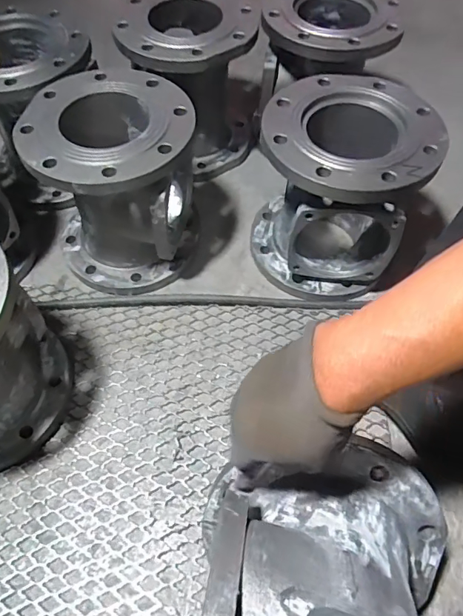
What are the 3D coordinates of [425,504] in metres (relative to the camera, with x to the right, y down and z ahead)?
(0.187, 0.190, 0.448)

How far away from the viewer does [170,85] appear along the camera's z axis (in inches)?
26.43

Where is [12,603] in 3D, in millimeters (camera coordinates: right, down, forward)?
(-260, 352, 525)

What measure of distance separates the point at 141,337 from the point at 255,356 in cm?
18.4

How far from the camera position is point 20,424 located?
61.2 centimetres

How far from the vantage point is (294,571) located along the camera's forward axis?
34.1 centimetres

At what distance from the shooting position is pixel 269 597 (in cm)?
32.0

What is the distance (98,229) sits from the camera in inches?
28.48

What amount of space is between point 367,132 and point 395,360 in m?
0.476

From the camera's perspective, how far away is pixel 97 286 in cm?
77.2

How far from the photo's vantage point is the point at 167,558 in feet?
1.828

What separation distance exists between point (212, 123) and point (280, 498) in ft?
2.390

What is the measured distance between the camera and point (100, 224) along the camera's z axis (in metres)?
0.721

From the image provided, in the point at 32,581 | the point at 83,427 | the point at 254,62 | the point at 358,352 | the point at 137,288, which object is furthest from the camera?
the point at 254,62

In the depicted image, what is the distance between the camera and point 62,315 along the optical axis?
746 mm

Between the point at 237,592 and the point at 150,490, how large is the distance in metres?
0.316

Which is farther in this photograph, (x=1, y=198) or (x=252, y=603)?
(x=1, y=198)

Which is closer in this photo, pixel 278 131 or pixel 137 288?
pixel 278 131

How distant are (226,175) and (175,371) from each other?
0.448 metres

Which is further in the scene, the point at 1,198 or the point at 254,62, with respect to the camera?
the point at 254,62

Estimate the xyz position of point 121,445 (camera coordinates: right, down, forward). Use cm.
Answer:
(-15.5, 19.4, 63.5)

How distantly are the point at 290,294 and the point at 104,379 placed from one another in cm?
33.3

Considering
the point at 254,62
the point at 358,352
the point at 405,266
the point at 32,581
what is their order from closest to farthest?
the point at 358,352 < the point at 32,581 < the point at 405,266 < the point at 254,62
